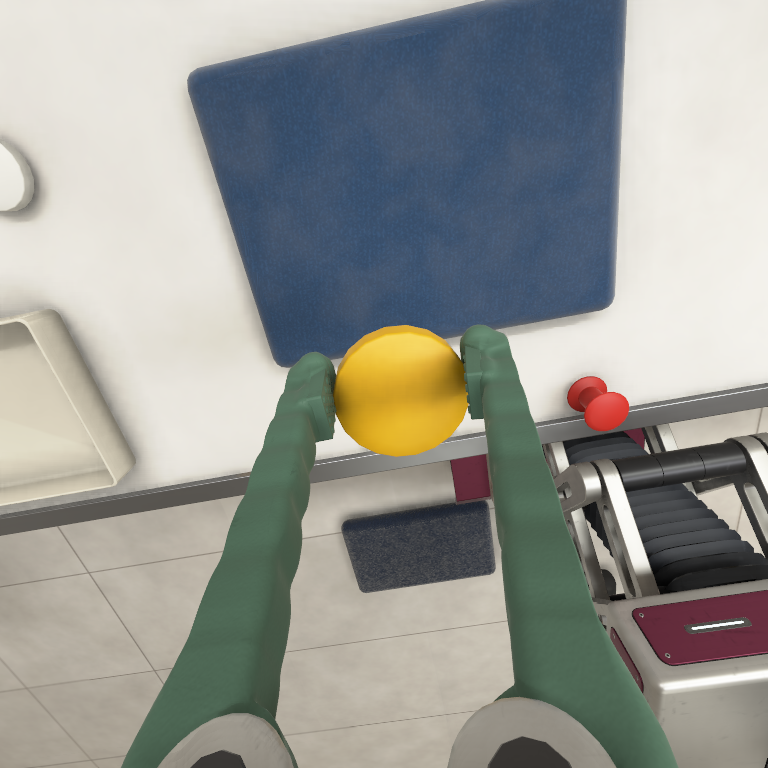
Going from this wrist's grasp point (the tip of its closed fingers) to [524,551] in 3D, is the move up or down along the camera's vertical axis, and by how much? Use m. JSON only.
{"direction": "down", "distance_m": 0.035}

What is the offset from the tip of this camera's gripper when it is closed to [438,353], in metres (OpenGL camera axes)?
(0.015, 0.005, 0.018)

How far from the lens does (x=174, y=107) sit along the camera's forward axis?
12.60 inches

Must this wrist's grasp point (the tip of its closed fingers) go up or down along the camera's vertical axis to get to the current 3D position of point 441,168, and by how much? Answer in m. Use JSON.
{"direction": "up", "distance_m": 0.160}

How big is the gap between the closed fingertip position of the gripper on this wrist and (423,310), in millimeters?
197

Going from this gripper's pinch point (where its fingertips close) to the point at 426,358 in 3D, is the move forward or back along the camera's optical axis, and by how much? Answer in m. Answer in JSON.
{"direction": "back", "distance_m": 0.018}

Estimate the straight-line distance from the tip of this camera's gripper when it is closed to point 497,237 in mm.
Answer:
217

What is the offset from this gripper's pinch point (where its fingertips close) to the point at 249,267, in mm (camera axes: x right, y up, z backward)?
(-120, 92, -171)

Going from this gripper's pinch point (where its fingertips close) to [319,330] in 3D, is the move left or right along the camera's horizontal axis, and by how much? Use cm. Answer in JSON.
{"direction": "left", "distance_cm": 6.4}

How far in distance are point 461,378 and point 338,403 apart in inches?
1.97

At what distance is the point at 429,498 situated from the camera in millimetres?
1415

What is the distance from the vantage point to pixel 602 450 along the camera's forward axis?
29.14 inches

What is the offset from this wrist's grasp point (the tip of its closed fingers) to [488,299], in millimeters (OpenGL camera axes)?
(86, 67, -183)

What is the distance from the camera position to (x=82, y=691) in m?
1.826

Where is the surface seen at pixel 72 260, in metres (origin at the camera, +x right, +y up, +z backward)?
(-0.280, 0.111, -0.365)

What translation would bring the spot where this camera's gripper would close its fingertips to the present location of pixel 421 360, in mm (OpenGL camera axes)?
(8, 2, 18)

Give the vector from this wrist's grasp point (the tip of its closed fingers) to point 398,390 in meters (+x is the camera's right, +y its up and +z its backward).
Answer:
(0.000, -0.009, 0.014)

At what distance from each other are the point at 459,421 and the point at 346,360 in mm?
54

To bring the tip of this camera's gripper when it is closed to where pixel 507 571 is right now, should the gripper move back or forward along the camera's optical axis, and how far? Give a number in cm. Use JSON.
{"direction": "back", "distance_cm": 10.6}

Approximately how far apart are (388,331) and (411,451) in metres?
0.053
